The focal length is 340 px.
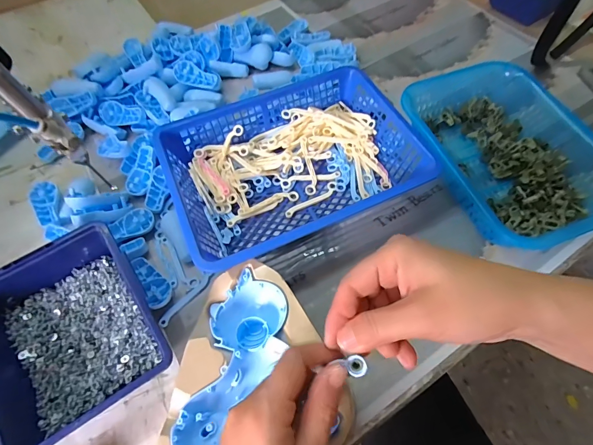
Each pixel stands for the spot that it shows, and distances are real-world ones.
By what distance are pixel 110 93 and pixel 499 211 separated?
0.553 metres

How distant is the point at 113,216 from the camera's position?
40.7 cm

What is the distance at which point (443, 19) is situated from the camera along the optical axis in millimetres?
618

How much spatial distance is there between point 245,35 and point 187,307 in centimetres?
42.6

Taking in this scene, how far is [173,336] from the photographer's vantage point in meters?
0.367

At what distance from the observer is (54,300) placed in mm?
346

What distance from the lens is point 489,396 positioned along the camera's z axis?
3.055ft

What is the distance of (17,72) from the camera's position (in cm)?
55.8

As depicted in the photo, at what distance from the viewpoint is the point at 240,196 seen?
43.0 cm

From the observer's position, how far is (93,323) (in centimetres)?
34.8

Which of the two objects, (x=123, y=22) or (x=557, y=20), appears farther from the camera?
(x=123, y=22)

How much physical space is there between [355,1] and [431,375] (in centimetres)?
65.5

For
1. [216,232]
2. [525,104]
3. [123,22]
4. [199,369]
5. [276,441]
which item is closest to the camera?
[276,441]

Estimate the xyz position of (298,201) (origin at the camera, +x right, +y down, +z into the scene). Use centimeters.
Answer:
(0.2, -2.8, 44.0)

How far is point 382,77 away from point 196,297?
0.443 meters

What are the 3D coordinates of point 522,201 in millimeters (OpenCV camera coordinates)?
(268, -24, 405)

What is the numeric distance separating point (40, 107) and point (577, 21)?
80.6cm

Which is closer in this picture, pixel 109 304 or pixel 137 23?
pixel 109 304

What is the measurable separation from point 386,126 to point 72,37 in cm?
58.1

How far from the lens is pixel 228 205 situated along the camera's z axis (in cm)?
42.5

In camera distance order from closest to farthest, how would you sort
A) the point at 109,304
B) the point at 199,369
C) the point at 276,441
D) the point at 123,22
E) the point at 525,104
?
the point at 276,441 < the point at 199,369 < the point at 109,304 < the point at 525,104 < the point at 123,22

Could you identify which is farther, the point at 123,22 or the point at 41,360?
the point at 123,22

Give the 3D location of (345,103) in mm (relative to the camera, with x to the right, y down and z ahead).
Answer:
(72, -173, 496)
